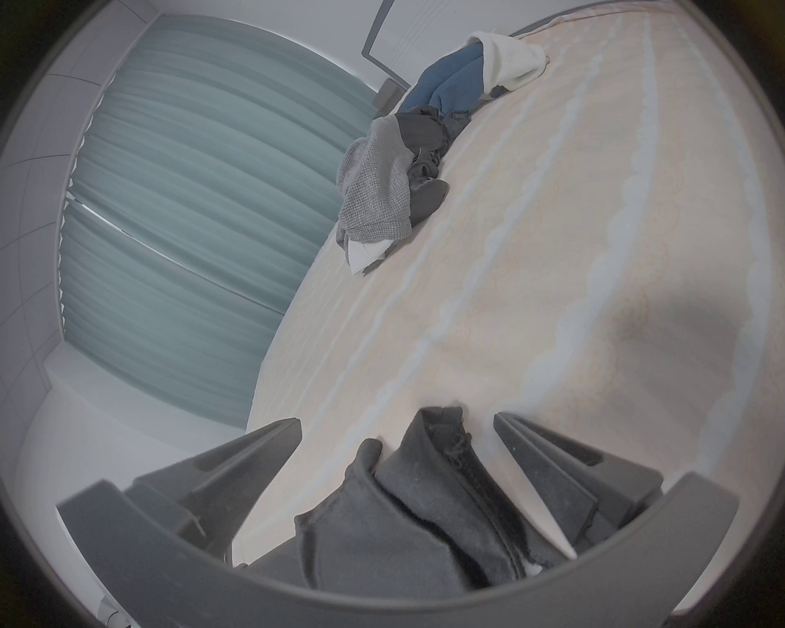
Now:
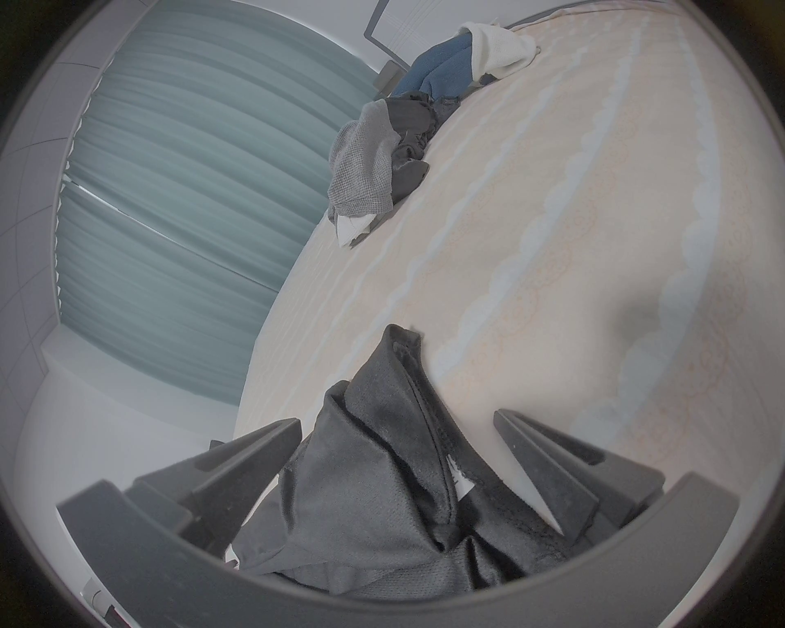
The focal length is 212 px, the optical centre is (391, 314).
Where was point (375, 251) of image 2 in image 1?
[394, 281]
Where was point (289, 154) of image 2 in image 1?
[291, 175]
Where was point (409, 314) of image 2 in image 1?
[450, 365]
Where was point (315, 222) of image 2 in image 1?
[318, 243]
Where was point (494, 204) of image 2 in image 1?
[545, 233]
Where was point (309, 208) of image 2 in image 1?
[312, 229]
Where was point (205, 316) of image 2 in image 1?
[208, 338]
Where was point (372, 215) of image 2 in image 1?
[389, 240]
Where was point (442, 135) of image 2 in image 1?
[457, 152]
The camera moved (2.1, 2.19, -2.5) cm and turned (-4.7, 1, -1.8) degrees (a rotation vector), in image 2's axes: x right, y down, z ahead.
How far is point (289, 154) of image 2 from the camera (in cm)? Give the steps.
Match in image 1: (291, 175)
Lens distortion: too large to triangulate
Depth by eye: about 107.4 cm
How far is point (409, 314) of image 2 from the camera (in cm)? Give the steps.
Match in image 1: (450, 365)
Lens distortion: small
With the camera's turn undone = (450, 365) rotated by (4.7, -1, 1.8) degrees = (444, 348)
Shift in x = 444 - 409 = 35 px
Pixels from centre = 444 - 391 = 53 px
Depth = (focal length * move right - pixels from centre * move ahead) / shift = (212 * 2.1 - 53 * (-2.5)) / 35 = (445.2 - (-132.5)) / 35 = 577.7 / 35 = 16.5 cm
